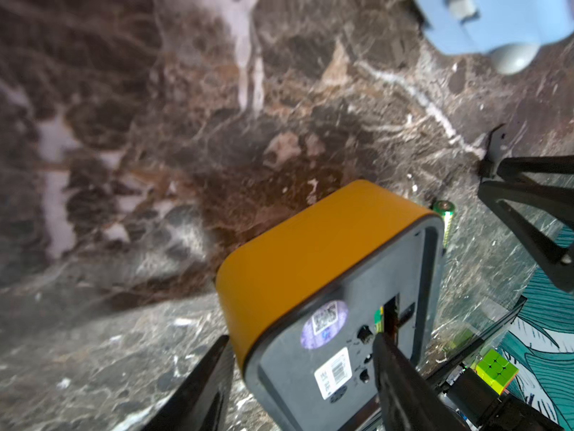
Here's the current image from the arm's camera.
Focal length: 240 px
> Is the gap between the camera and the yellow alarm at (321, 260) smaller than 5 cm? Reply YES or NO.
NO
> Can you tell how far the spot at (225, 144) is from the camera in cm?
Approx. 8.7 cm
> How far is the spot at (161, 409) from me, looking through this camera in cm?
Approx. 6.4 cm
